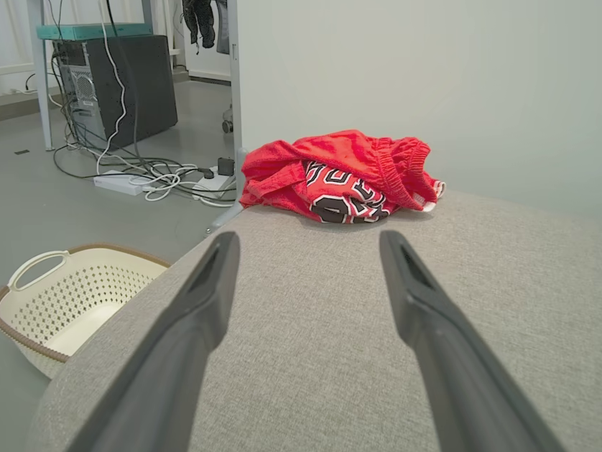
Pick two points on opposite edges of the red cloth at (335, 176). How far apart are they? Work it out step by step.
True size ≈ 23.0 cm
Edge pixels: (245, 176), (429, 176)
Size in pixels = 429 − 245 = 184 px
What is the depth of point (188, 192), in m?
1.30
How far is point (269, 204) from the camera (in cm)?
44.9
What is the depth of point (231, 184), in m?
1.36
